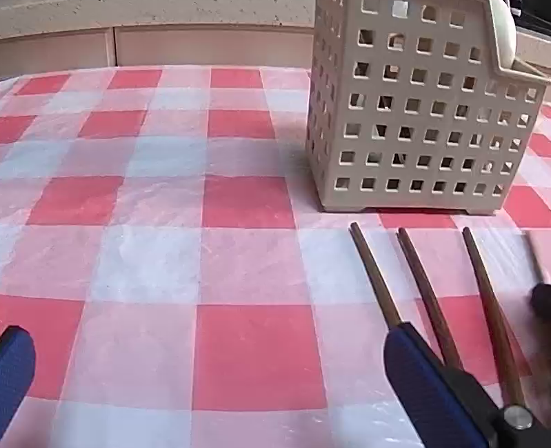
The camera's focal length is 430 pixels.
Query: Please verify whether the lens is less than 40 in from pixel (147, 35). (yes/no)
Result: yes
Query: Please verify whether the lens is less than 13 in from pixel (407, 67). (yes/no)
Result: yes
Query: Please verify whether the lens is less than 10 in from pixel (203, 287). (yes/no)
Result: yes
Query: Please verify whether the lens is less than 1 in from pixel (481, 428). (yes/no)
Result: no
